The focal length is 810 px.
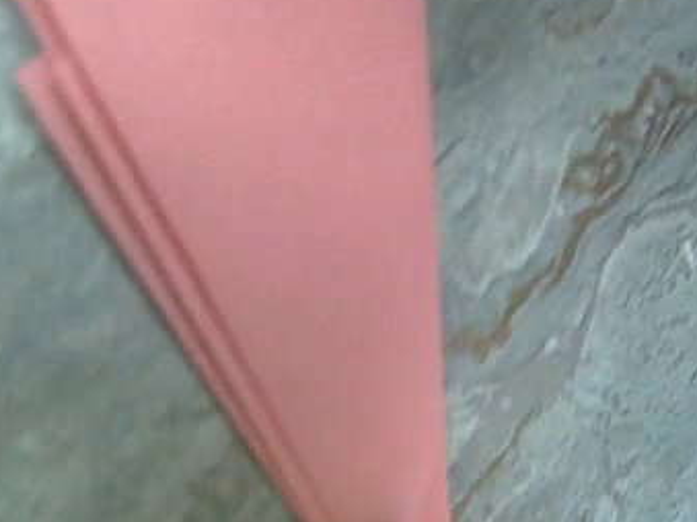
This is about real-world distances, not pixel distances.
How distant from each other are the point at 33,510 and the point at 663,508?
0.107 m

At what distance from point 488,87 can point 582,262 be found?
0.100 feet

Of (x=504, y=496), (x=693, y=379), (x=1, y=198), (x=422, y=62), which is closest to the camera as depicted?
(x=1, y=198)

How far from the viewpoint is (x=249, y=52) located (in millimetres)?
72

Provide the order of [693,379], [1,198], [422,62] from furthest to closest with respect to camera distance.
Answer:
1. [693,379]
2. [422,62]
3. [1,198]

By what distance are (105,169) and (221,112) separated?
1.1 cm

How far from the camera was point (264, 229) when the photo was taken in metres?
0.075

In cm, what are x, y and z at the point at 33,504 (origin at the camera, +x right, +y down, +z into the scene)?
(-2.6, 2.0, 6.7)

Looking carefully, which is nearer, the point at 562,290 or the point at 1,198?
the point at 1,198

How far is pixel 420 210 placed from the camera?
88 millimetres

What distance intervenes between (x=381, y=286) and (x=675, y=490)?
82 millimetres

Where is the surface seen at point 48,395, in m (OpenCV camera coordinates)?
(-0.024, 0.011, 0.066)

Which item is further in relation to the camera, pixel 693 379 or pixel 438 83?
pixel 693 379

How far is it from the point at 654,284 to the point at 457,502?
0.047 metres

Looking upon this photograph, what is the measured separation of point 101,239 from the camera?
67 millimetres

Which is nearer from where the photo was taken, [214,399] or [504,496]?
[214,399]

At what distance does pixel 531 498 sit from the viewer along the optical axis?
110 mm

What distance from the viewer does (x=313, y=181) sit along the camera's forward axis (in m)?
0.078

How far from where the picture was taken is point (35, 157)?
0.206ft

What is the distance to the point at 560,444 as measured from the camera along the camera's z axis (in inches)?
4.42

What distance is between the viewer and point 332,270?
0.081 meters

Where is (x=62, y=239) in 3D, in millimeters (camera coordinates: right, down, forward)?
(-22, -2, 65)
